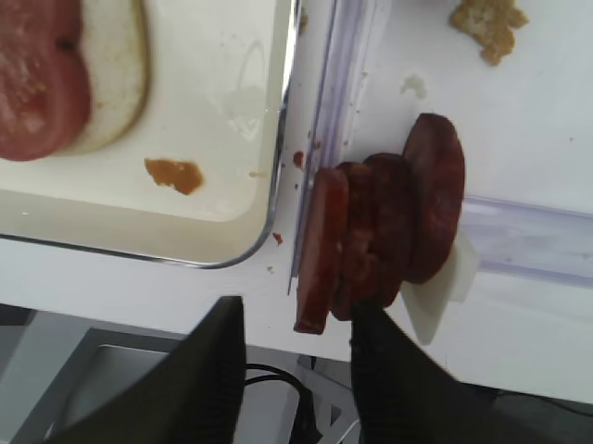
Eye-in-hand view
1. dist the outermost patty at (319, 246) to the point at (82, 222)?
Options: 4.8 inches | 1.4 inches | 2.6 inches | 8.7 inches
4.8 inches
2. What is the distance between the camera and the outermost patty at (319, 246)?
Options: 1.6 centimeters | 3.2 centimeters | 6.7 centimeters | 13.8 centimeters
13.8 centimeters
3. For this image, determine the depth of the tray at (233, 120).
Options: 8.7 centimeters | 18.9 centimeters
18.9 centimeters
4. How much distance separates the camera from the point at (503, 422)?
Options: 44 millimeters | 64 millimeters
64 millimeters
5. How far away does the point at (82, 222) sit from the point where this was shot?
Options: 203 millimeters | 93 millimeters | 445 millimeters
203 millimeters
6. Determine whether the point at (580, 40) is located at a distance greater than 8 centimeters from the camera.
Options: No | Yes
Yes
